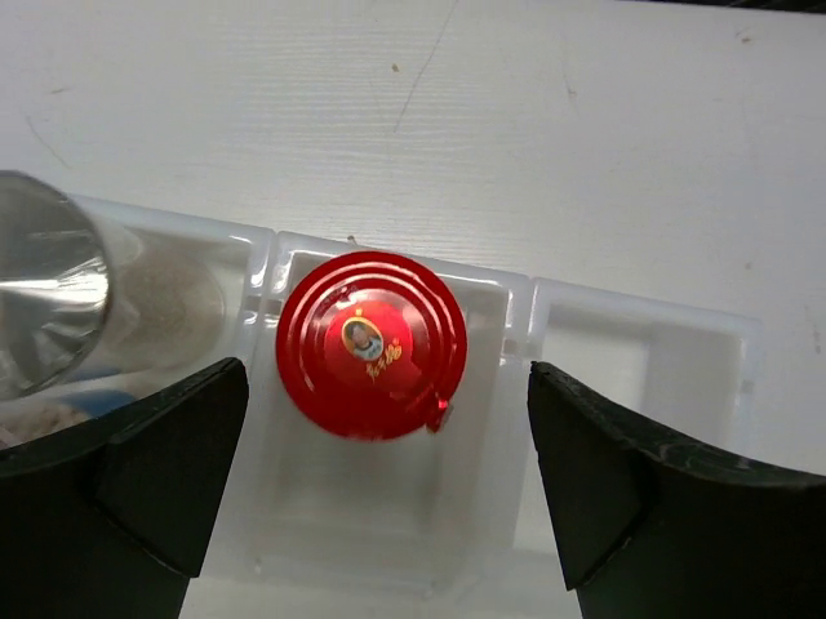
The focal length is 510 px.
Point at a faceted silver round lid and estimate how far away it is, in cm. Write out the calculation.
Location: (53, 257)
Opposite edges: (54, 190), (54, 381)
Span in pixels = 381 - 190 = 191 px
Real span: about 5.6 cm
Distance from the camera = focal length * real span / span in pixels = 510 * 5.6 / 191 = 15.0 cm
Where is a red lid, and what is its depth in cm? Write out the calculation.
Location: (371, 342)
Opposite edges: (276, 346), (466, 346)
Span in pixels = 466 - 276 = 190 px
Real span: about 6.3 cm
Distance from the camera = focal length * real span / span in pixels = 510 * 6.3 / 190 = 16.9 cm
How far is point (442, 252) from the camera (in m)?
0.311
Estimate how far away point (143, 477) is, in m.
0.093
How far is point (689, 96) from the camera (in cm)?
33.0
